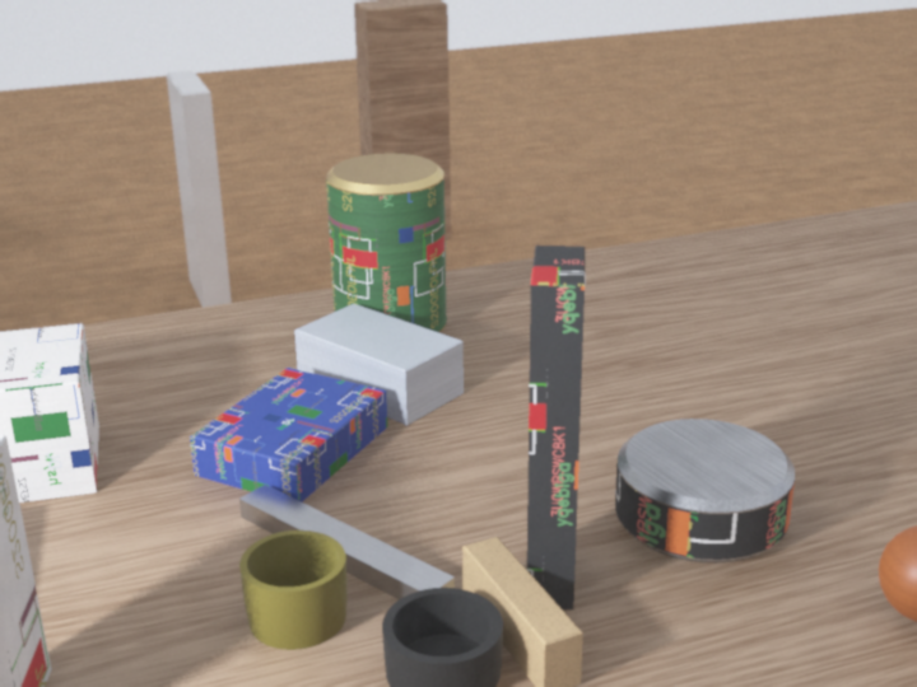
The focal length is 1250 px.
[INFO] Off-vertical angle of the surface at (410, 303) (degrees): 0°
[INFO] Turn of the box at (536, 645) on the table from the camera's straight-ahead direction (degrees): 25°
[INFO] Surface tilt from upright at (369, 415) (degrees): 0°
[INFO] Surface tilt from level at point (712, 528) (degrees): 90°
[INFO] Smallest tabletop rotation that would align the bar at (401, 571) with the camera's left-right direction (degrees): 40°
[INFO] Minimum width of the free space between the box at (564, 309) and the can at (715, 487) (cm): 3 cm
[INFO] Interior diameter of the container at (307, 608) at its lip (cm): 4 cm
